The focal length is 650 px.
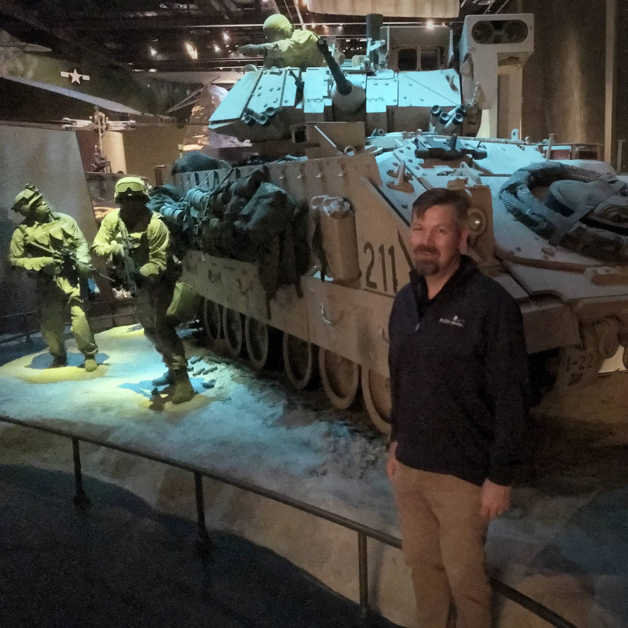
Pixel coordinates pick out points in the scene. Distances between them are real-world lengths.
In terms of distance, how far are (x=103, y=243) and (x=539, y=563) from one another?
4309mm

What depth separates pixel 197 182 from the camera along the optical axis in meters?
7.61

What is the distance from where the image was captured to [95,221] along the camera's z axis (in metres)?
10.5

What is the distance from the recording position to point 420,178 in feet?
14.8

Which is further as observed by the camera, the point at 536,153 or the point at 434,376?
the point at 536,153

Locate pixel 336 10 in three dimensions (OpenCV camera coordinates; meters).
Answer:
(0.35, -4.72, 10.20)

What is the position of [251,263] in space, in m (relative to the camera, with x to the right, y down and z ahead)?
(-0.59, -0.48, 6.16)

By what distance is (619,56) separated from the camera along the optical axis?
998 centimetres

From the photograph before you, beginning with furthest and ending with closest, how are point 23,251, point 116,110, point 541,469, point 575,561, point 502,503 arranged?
point 116,110 > point 23,251 > point 541,469 > point 575,561 > point 502,503

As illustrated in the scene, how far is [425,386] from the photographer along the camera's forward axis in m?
2.12

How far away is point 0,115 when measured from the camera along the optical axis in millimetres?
13883

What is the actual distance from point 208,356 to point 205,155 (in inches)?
98.1

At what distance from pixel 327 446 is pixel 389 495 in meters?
0.94

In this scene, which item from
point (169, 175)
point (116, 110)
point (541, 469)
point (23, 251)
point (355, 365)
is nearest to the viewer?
point (541, 469)

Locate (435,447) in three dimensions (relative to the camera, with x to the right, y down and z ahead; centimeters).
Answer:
(40, 44, 214)

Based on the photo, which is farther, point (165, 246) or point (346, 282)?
point (165, 246)

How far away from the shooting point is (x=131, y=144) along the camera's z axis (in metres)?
16.6

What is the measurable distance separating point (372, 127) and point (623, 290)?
3.60 metres

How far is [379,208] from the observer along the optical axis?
4.25 metres

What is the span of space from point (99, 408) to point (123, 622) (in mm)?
3192

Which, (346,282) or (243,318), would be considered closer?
(346,282)

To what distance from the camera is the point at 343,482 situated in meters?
4.14

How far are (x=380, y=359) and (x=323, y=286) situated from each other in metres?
0.94
